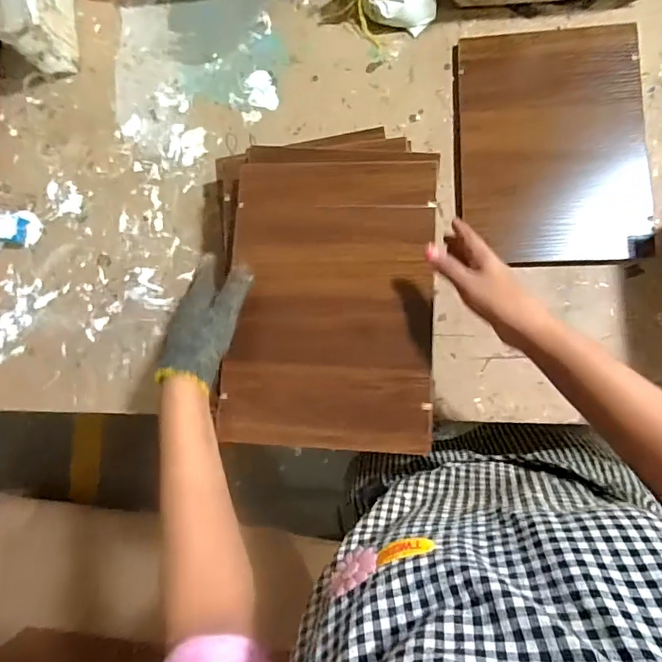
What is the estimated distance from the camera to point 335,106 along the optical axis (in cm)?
68.8

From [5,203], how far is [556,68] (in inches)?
33.35

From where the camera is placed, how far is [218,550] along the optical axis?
1.392 feet

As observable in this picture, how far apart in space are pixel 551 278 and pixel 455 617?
0.469m

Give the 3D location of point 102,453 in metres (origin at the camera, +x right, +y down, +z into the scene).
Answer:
(-0.774, 0.419, 1.621)

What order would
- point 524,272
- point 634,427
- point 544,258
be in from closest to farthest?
point 634,427 → point 524,272 → point 544,258

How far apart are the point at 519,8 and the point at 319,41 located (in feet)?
0.974

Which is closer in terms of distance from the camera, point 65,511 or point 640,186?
point 640,186

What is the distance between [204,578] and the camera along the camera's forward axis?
16.10 inches

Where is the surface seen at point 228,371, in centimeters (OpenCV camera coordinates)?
(-11.4, 4.7, 53.3)

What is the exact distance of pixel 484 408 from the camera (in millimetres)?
591

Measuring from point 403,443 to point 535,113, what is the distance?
537 mm

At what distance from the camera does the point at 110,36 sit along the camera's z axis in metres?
0.761

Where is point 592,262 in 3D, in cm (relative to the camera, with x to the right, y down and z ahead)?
(34.9, -9.1, 60.4)

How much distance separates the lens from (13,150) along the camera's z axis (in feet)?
2.487

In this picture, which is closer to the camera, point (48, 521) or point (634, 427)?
point (634, 427)

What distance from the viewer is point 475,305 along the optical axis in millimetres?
432

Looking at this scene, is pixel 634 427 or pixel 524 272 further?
pixel 524 272

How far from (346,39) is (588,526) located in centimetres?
70.7

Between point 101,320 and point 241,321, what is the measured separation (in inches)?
11.07

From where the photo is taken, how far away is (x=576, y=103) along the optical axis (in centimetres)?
66.0

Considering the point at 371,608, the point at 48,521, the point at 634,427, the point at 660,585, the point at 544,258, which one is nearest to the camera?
the point at 660,585

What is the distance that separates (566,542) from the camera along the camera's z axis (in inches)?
10.67
